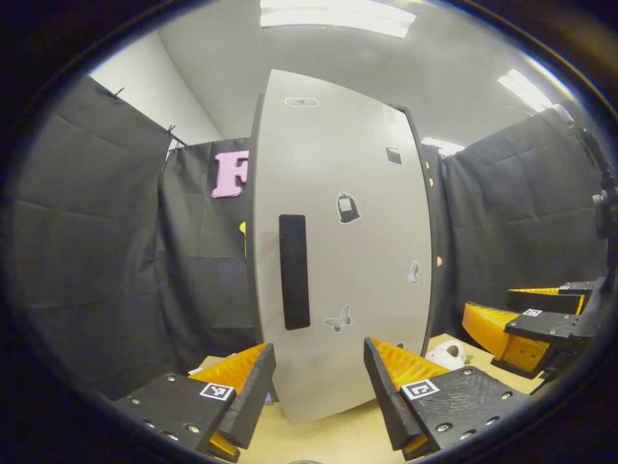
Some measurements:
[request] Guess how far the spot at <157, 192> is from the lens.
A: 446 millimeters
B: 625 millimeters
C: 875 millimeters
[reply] C
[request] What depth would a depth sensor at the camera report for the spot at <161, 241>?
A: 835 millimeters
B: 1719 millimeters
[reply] A
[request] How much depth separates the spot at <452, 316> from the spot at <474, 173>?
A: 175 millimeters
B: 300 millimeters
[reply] A
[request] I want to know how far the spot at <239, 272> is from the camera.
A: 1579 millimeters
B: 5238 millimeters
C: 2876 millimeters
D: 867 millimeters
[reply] D
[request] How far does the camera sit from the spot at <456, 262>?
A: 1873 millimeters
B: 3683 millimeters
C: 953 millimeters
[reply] C
